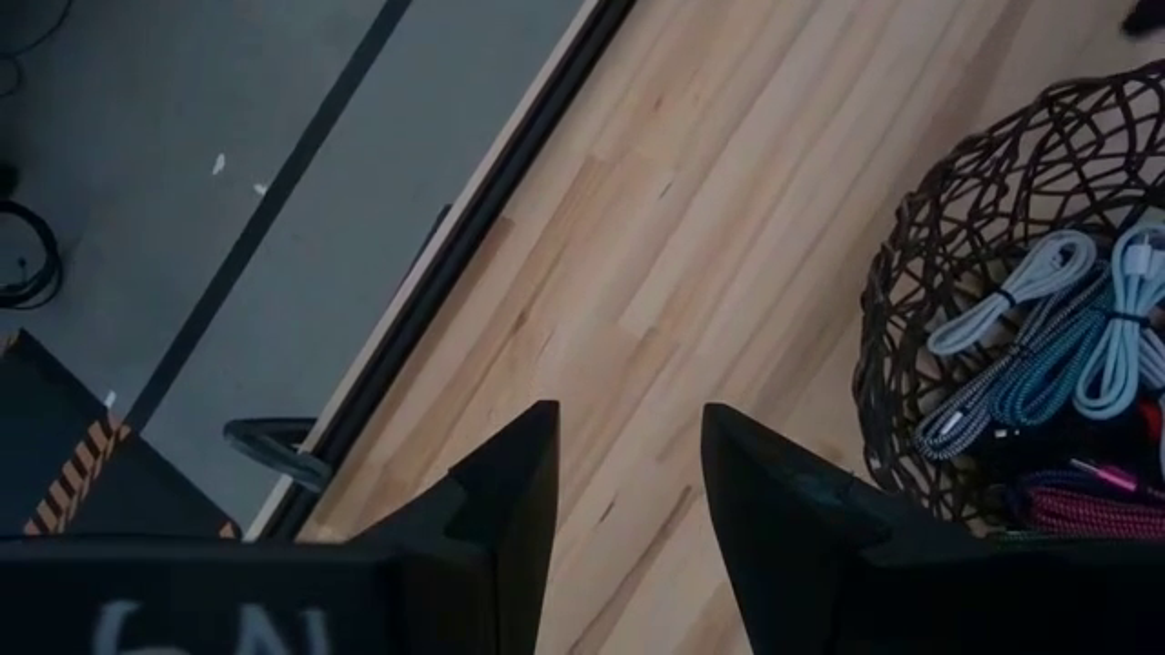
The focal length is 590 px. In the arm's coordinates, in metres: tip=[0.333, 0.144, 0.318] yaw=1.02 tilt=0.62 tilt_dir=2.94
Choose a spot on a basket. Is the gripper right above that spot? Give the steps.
Basket: pixel (1062, 170)
Going straight down, the gripper lands at: (712, 462)
Error right in the image ≈ 0.242 m
Error up in the image ≈ 0.189 m
Image right, in the arm's axes = (cos(yaw), sin(yaw)) = (cos(1.02), sin(1.02)) = (0.523, 0.852)
Image up, in the arm's axes = (-sin(yaw), cos(yaw)) = (-0.852, 0.523)
Move = error right × image right + error up × image up = 0.242 × (0.523, 0.852) + 0.189 × (-0.852, 0.523) = (-0.034, 0.305) m
Target = tip + move = (0.333, 0.144) + (-0.034, 0.305) = (0.299, 0.449) m
Distance to move = √((-0.034)² + 0.305²) = 0.307 m
Lined up (within 0.02 m)? 0.307 ≥ 0.02, so no
